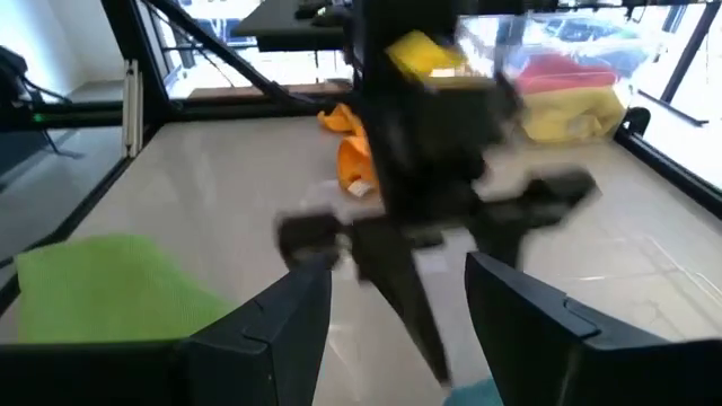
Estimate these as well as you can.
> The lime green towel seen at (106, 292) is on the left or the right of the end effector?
Left.
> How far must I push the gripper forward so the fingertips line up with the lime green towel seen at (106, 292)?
14.5 centimeters.
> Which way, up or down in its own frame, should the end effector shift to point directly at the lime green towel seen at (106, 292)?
Down.
